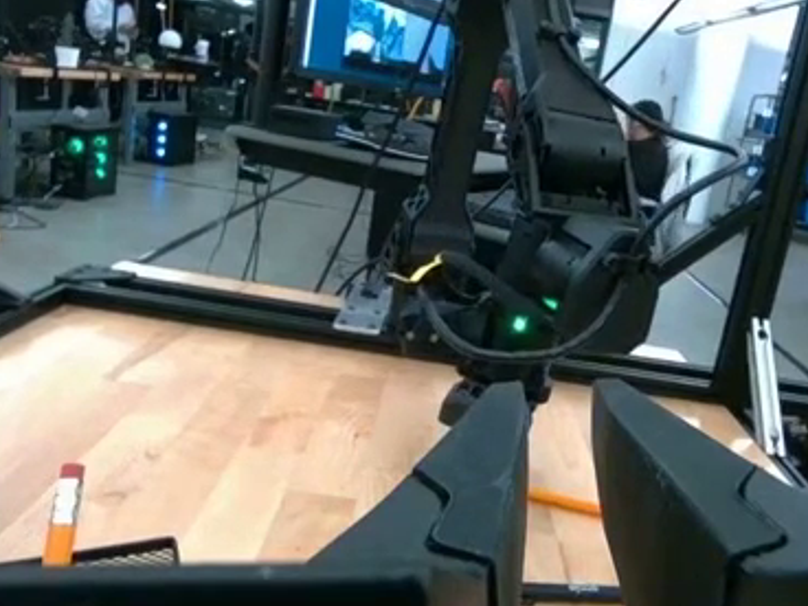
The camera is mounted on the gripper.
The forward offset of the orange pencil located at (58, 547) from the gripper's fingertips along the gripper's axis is 0.084 metres.
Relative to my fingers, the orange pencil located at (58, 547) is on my left.
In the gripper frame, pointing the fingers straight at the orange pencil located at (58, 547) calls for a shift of 0.146 metres to the left and 0.101 metres down.
